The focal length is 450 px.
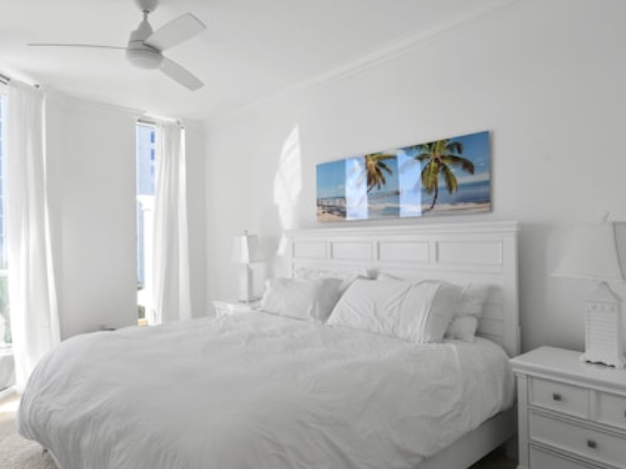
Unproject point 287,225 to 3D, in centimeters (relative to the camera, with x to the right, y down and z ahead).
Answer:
(-26, -8, 435)

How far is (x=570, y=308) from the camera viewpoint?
265 cm

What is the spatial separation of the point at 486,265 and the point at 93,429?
92.8 inches

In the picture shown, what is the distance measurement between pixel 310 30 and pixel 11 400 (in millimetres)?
3813

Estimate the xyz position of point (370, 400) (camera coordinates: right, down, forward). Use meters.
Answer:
(0.23, 0.67, 1.80)

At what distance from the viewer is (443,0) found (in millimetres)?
2831

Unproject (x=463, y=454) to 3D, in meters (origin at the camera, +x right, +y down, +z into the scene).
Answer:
(0.75, 1.12, 2.28)

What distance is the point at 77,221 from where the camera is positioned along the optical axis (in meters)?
4.35

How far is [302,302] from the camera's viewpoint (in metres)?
3.27

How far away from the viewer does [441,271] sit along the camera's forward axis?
3082 millimetres

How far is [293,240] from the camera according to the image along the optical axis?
163 inches

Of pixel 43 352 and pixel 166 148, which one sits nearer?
pixel 43 352

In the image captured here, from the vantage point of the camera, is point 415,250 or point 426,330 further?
point 415,250

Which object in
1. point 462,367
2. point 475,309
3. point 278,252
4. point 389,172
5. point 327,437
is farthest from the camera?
point 278,252

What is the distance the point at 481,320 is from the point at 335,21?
2.14 meters

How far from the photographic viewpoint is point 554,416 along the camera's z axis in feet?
7.18

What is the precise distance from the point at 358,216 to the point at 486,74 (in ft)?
4.36

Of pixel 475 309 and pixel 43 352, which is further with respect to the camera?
pixel 43 352

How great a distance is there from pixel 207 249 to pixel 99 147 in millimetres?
1655

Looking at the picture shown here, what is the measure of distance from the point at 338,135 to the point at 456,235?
1.42 meters

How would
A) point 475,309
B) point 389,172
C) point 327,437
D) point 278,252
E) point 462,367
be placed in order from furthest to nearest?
point 278,252 > point 389,172 > point 475,309 > point 462,367 > point 327,437

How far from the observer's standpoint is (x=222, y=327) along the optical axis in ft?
9.50

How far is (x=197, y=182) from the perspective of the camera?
5.28 meters
